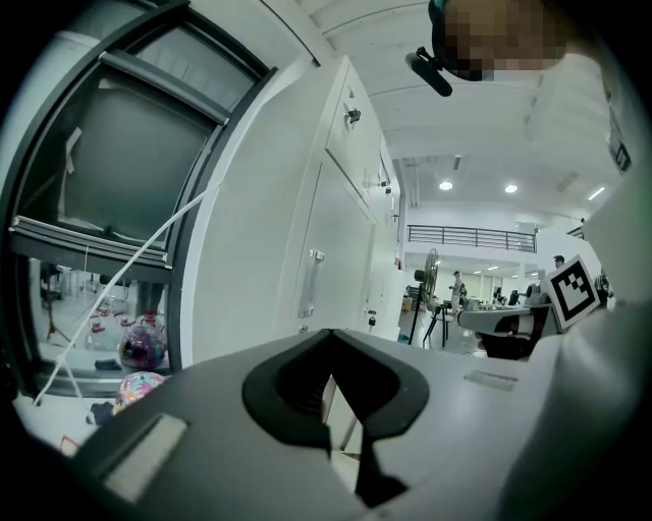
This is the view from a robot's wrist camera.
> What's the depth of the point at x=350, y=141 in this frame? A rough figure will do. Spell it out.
three hundred two millimetres
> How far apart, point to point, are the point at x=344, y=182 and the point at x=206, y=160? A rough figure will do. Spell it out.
seven hundred thirty-three millimetres
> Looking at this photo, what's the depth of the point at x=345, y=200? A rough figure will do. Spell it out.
three hundred seven millimetres
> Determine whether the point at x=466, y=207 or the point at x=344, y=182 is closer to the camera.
the point at x=344, y=182
